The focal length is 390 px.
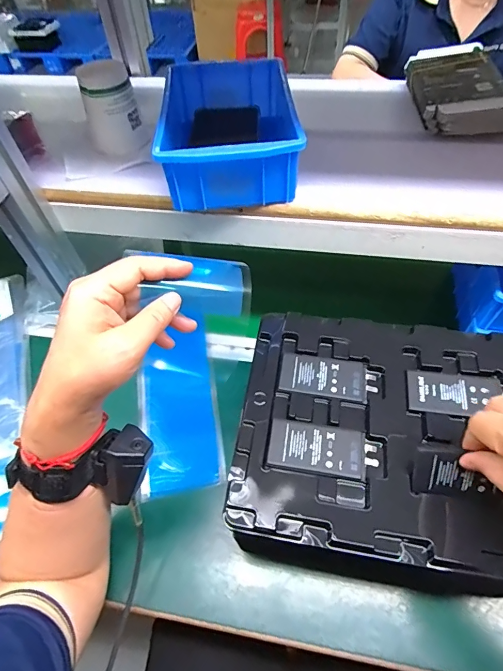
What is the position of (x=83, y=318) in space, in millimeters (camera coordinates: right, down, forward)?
(-108, -11, 248)

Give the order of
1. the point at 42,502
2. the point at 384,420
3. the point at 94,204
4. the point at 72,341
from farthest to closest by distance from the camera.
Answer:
the point at 94,204
the point at 384,420
the point at 42,502
the point at 72,341

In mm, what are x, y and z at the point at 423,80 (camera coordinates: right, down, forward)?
(198, -293, 444)

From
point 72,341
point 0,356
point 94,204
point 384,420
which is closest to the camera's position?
point 72,341

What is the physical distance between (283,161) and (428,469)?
28.8cm

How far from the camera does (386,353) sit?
393 millimetres

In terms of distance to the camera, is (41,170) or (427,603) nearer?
(427,603)

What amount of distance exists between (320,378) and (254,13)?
268.4cm

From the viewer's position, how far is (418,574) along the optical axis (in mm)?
381

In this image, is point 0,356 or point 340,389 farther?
point 0,356

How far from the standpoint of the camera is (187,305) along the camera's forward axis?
0.548m

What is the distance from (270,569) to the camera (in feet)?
1.290

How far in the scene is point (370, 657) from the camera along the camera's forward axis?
35.6cm

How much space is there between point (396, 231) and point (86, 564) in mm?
425

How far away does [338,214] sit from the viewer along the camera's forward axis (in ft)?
1.230

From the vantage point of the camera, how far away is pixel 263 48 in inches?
93.90

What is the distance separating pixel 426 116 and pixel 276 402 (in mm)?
351

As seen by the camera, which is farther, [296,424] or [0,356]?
[0,356]

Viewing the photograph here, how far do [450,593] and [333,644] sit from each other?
0.123 meters

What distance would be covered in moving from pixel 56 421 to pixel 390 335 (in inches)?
12.47

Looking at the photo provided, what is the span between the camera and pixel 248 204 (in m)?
0.379

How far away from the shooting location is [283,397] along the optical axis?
0.370m

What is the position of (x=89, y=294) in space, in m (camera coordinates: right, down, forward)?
(-0.105, -0.027, 0.250)
